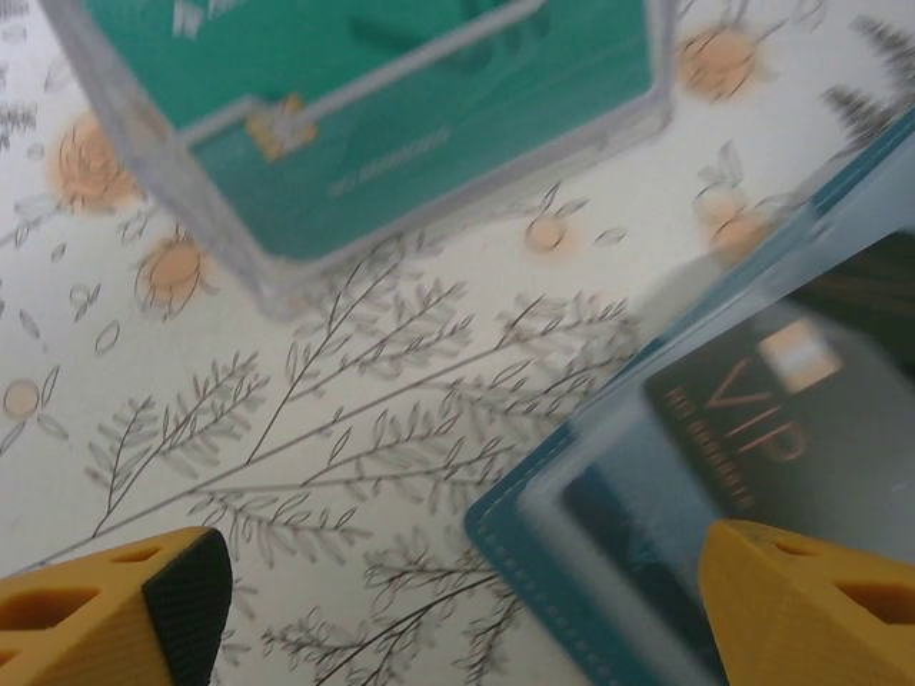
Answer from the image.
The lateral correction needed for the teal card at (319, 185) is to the left.
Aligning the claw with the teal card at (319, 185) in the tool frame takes 1.1 inches to the left and 2.0 inches up.
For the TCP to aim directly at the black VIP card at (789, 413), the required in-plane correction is 2.3 inches to the right and 0.7 inches up.
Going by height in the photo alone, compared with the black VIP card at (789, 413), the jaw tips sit lower.
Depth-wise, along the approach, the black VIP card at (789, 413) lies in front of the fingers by 0.7 inches.
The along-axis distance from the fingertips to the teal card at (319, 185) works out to 1.8 inches.
